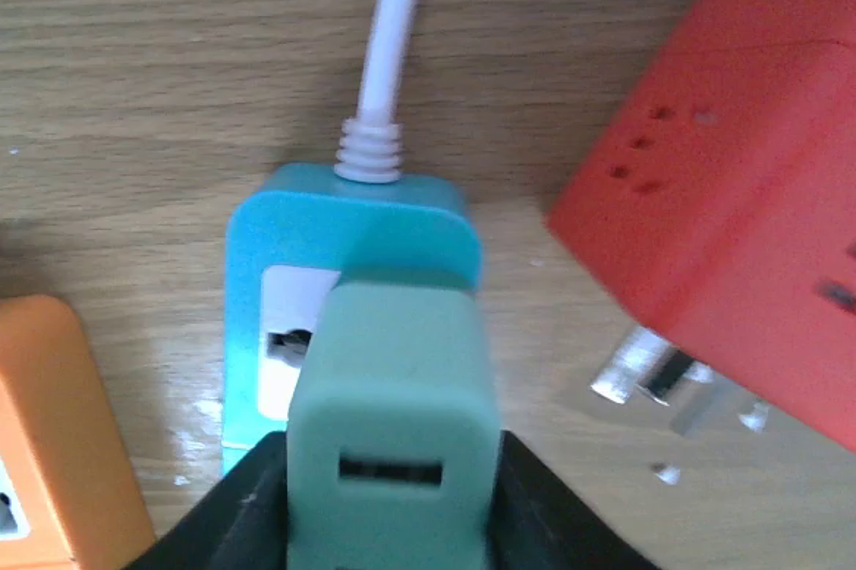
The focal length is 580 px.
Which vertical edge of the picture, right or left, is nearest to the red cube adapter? Right
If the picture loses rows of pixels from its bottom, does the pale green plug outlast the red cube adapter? No
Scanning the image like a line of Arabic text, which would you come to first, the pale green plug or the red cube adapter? The red cube adapter
